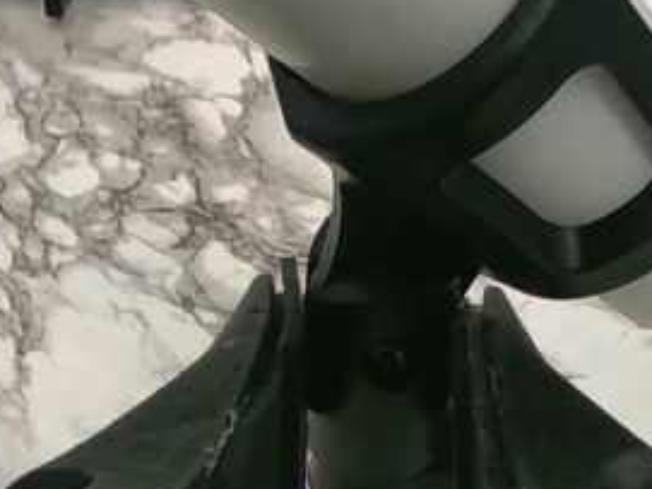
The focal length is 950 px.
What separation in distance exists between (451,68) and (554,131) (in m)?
0.015

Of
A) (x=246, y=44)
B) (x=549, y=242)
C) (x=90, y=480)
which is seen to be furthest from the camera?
(x=246, y=44)

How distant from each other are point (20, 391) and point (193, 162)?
13.0cm

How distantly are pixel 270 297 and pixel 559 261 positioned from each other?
0.049 meters

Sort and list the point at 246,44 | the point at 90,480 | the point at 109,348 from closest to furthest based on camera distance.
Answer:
1. the point at 90,480
2. the point at 109,348
3. the point at 246,44

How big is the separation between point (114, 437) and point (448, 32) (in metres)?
0.049

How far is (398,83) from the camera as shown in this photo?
87 millimetres

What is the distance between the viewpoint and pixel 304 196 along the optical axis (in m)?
0.413

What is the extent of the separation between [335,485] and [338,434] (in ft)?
0.038

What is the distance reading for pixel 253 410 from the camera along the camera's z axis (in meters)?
0.097

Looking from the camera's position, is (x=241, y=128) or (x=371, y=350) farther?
(x=241, y=128)

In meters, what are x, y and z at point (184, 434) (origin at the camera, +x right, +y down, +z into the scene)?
(-0.013, 0.018, 0.091)

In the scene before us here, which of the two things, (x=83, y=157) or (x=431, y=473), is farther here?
(x=83, y=157)

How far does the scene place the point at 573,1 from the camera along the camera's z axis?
84 mm

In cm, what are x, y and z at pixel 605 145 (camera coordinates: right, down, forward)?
(3.0, -1.0, 9.8)

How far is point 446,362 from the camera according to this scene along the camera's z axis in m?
0.126

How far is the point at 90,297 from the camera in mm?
374

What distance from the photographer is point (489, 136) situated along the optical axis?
0.089 m

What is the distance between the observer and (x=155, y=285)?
1.238 ft

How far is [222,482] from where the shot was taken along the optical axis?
81 millimetres

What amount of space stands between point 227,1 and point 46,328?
299 mm

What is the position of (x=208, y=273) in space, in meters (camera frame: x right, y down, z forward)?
(-0.046, 0.011, 0.381)

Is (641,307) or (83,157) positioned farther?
(83,157)
